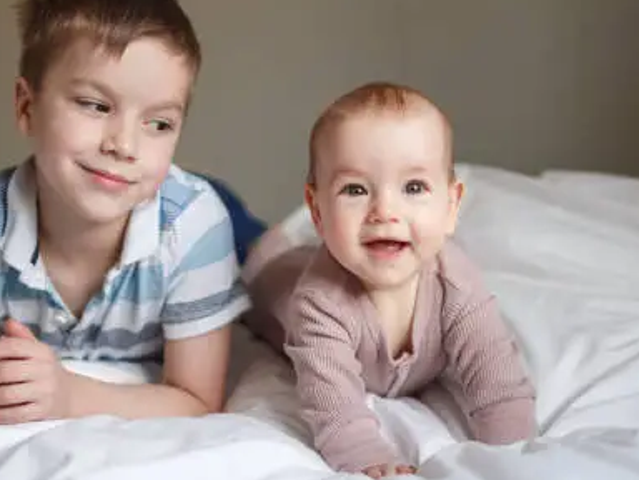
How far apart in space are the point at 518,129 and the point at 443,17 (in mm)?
217

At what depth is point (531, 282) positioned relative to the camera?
3.87ft

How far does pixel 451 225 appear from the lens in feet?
3.06

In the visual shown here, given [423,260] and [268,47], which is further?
[268,47]

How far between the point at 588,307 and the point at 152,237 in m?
0.46

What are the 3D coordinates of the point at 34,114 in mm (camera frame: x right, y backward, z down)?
(-245, -921, -108)

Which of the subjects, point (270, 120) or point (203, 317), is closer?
point (203, 317)

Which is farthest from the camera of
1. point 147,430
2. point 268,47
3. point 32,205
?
point 268,47

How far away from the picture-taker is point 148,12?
0.91 metres

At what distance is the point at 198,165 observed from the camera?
6.19 feet

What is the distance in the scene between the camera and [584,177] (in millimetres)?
1453

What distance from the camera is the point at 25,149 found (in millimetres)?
1953

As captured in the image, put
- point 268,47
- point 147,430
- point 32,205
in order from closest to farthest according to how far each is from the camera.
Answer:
point 147,430, point 32,205, point 268,47

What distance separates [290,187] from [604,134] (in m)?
0.52

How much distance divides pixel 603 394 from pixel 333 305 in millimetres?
252

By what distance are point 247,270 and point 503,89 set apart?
76cm

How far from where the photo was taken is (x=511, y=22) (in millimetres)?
1715

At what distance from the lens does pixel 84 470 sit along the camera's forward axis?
2.43 feet

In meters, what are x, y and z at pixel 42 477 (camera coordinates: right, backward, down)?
(-0.19, -0.74, 0.16)

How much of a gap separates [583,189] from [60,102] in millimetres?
775

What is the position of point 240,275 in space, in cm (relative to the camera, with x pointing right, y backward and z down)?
(-8, -112, 4)

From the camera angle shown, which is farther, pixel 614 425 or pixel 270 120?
pixel 270 120

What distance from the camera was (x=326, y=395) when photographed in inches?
35.3
